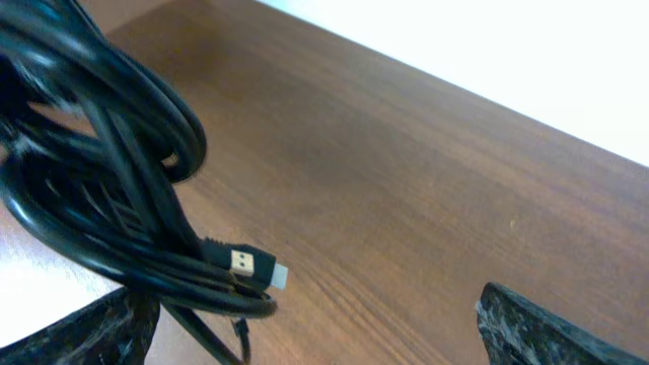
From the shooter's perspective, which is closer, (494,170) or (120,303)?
(120,303)

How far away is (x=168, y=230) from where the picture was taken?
0.320ft

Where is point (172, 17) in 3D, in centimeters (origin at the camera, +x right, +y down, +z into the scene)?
(-35.8, -39.2, 78.5)

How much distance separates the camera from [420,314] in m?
0.365

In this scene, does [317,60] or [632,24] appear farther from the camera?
[317,60]

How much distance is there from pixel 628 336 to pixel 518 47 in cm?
37.3

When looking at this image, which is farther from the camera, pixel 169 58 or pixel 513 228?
pixel 169 58

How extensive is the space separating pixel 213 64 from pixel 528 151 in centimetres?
58.8

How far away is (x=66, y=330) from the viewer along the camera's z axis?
64 millimetres

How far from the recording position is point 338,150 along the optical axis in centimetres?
51.0

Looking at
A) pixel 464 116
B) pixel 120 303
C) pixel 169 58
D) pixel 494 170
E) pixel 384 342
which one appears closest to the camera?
pixel 120 303

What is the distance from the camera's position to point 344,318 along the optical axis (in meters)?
0.369

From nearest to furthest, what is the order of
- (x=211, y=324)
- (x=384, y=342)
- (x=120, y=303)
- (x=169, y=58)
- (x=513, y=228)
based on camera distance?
1. (x=120, y=303)
2. (x=384, y=342)
3. (x=211, y=324)
4. (x=513, y=228)
5. (x=169, y=58)

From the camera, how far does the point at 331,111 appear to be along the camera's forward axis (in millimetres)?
561

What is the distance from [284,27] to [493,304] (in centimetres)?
74.3

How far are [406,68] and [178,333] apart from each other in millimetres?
550

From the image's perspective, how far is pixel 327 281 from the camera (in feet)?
1.296

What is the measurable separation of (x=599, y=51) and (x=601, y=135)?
0.413 feet

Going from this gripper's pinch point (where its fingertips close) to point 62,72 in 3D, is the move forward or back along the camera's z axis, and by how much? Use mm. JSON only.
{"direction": "back", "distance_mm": 25}

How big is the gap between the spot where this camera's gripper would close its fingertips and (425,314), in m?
0.315

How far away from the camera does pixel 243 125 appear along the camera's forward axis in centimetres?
55.8

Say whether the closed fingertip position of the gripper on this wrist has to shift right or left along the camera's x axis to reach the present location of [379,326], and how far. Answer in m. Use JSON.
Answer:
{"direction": "right", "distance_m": 0.064}

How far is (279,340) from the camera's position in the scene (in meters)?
0.362

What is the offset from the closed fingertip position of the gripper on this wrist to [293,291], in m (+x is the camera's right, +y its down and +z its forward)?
(-0.033, 0.097, 0.296)

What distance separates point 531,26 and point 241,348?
0.539m

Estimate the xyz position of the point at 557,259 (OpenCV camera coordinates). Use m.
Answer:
(0.280, 0.093, 0.387)

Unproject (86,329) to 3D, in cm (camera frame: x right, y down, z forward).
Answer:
(-4.8, 3.0, 6.6)
